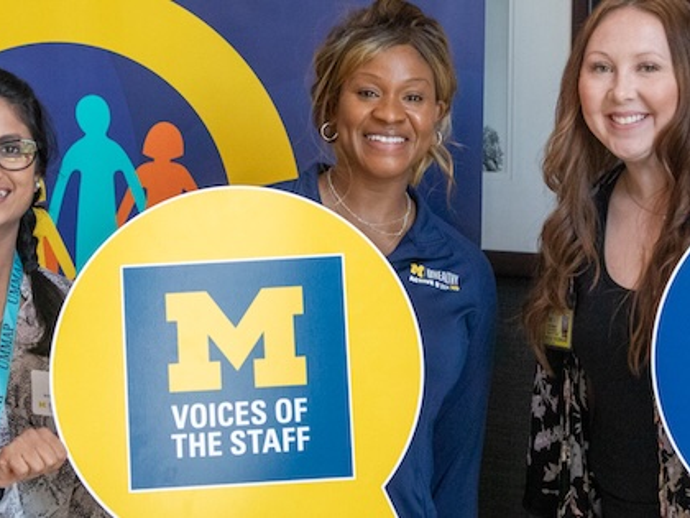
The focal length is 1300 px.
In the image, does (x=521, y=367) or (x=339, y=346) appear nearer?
(x=339, y=346)

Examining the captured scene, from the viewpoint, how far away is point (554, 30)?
241 centimetres

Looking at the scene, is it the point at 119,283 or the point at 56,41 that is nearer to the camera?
the point at 119,283

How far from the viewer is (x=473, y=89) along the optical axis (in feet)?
7.83

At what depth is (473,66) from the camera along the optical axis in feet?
7.82

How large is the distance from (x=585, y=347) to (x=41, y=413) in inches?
30.0

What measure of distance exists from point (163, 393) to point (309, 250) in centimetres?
26

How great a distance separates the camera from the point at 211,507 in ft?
5.38

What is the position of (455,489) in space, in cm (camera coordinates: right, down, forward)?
(18, 37, 208)

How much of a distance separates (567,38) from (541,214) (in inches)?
13.4

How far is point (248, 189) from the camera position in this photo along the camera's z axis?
5.49 feet

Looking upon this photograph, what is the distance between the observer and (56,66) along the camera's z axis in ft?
8.31

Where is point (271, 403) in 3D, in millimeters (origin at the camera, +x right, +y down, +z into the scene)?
(-92, 183, 1646)

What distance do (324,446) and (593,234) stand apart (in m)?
0.54

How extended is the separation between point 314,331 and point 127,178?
998 millimetres

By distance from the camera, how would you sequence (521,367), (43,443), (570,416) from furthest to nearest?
(521,367), (570,416), (43,443)

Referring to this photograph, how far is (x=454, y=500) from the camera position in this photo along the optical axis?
208cm

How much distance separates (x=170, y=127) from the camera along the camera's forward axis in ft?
8.27

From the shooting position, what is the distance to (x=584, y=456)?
193cm

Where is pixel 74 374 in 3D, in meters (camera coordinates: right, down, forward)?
(-0.34, 0.14, 1.62)

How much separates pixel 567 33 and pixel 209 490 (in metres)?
1.19

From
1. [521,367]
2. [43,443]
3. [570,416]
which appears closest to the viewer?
[43,443]

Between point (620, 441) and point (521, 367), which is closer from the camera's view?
point (620, 441)
